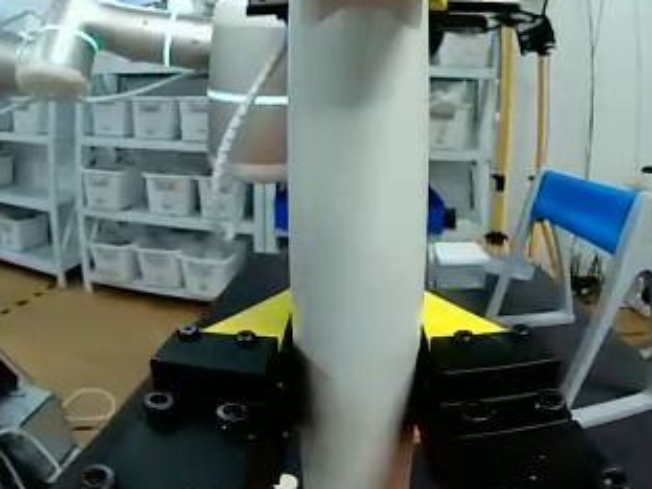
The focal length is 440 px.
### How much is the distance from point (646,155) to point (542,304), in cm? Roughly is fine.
257 cm

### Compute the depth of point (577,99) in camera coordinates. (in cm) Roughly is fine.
241 cm

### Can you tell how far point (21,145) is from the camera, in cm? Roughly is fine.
284 cm

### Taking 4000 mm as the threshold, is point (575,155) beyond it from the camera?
no

